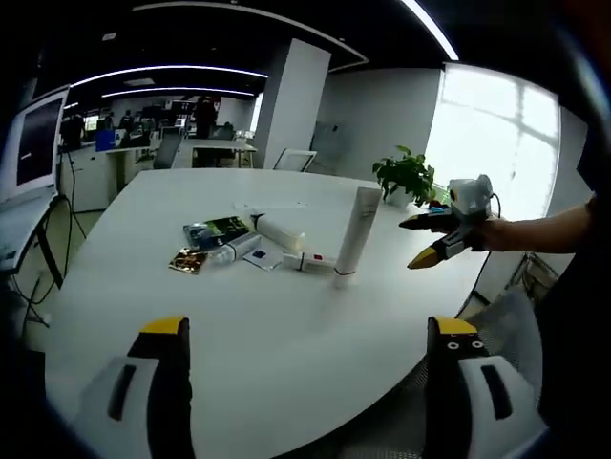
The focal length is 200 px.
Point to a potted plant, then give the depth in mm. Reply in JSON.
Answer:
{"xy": [409, 177], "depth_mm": 927}

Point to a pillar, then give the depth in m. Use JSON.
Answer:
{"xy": [291, 105], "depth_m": 2.564}

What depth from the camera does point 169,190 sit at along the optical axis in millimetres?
605

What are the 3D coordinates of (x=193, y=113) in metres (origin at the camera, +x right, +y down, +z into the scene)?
(-2.849, -2.835, 3.746)

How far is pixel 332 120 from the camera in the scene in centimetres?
344.0

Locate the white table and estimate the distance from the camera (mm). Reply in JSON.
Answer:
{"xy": [286, 335], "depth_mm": 248}

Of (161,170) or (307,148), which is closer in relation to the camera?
(161,170)

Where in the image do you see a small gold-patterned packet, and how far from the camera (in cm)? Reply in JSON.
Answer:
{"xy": [187, 261], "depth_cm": 32.4}

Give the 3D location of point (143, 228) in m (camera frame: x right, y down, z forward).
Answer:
(-0.409, -0.002, 0.373)

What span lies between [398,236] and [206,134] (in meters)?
3.629

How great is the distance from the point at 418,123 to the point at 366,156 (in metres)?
1.023

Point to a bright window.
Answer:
(496,143)

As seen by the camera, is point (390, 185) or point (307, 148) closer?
point (390, 185)

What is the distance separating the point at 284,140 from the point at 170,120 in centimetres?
331.7

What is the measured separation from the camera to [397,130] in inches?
96.65

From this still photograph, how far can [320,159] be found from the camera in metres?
3.799

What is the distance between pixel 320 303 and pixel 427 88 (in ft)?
10.065

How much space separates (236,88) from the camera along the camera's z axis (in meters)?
4.730

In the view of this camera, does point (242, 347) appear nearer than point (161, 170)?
Yes

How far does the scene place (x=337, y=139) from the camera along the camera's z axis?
11.146ft

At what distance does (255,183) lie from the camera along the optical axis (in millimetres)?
871

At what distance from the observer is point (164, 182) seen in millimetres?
676

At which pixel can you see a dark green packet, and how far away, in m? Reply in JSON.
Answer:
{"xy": [218, 230], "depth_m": 0.439}
